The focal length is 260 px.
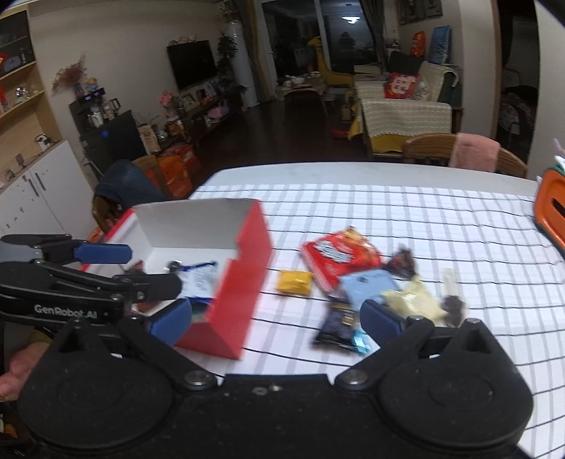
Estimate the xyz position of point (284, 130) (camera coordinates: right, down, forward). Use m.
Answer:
(0.100, -1.347, 3.020)

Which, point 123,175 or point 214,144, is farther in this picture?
point 214,144

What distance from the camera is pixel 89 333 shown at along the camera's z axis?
6.7 centimetres

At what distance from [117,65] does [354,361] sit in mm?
3151

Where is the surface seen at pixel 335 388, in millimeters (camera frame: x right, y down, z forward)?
(14, 35, 54)

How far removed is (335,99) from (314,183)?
3.848 m

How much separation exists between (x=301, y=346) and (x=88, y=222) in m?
2.087

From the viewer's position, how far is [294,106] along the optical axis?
3716mm

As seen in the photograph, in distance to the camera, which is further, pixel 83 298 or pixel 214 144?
pixel 214 144

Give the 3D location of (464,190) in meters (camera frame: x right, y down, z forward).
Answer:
(0.429, -0.114, 0.480)

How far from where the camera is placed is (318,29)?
3553 mm

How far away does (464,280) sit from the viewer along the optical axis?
0.331 metres

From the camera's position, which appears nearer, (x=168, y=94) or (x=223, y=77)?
(x=168, y=94)

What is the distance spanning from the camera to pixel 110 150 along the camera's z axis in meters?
1.821

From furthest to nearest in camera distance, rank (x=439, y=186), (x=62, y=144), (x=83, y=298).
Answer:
(x=62, y=144)
(x=439, y=186)
(x=83, y=298)

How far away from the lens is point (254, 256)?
374 mm

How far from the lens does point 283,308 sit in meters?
0.370

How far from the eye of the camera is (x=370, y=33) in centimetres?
333.3

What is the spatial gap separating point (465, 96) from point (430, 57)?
1.744 feet

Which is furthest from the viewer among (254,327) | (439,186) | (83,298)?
(439,186)

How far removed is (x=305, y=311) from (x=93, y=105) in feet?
8.483

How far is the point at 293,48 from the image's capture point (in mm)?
3913

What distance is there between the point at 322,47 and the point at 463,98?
336.4 centimetres
